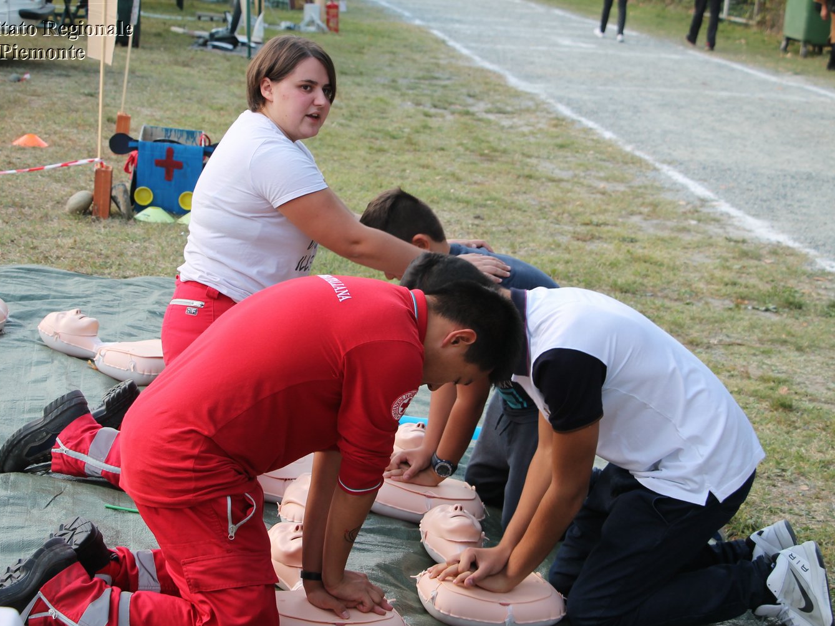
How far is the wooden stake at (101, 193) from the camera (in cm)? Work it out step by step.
Endpoints: (103, 162), (100, 218)
Physical size ~ 37.6 cm
Size in the image = sqrt((103 - 100)**2 + (218 - 162)**2) = 56 px
Focal length ~ 850 px
Depth = focal length * physical size / size in the image = 850 * 37.6 / 56 = 570.7 cm
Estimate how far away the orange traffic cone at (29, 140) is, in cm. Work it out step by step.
Endpoints: (11, 143), (47, 144)
Physical size ~ 30.6 cm
Size in the image = sqrt((47 - 11)**2 + (144 - 143)**2) = 36 px
Depth = focal length * physical size / size in the image = 850 * 30.6 / 36 = 722.5 cm
